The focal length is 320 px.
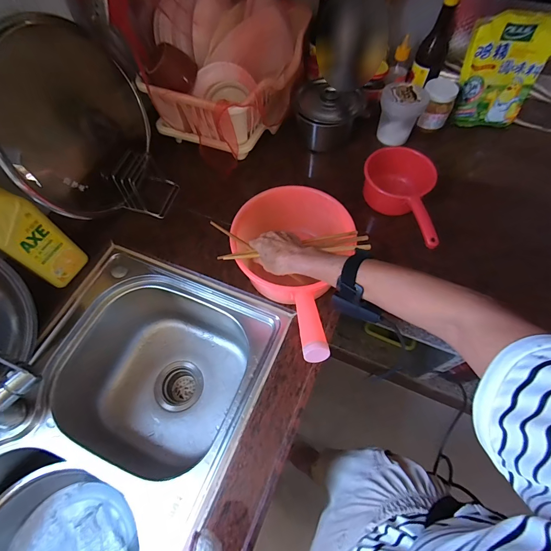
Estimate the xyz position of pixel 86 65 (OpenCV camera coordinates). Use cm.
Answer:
(-35.9, -39.9, 60.8)

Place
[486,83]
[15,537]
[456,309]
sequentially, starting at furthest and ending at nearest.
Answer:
[486,83] > [15,537] > [456,309]

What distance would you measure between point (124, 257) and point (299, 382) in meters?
0.450

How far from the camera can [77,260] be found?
63.4 cm

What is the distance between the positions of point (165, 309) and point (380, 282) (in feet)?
1.911

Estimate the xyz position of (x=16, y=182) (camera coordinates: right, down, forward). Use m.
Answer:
(-0.417, -0.151, 0.517)

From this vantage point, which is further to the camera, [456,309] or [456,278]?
[456,278]

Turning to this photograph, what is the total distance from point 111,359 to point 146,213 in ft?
1.147

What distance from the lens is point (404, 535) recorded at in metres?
0.325

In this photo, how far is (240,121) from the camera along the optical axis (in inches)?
27.36

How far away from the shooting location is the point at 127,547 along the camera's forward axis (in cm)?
59.5

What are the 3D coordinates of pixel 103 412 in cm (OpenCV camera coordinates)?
(-37.6, 30.0, 69.9)

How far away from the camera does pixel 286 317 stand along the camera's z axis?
607 mm

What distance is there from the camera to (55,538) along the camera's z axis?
0.612m

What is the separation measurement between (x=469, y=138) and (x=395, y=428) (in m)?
1.090

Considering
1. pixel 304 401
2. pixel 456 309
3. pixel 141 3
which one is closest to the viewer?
pixel 456 309

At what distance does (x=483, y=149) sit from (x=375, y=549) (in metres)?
0.958

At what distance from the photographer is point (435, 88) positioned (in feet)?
2.542

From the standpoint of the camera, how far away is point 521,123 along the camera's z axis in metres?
0.841

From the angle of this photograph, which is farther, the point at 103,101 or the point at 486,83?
the point at 486,83

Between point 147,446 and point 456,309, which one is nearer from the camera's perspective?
point 456,309

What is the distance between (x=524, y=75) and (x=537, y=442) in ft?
2.938

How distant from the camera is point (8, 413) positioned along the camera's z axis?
52.9 cm
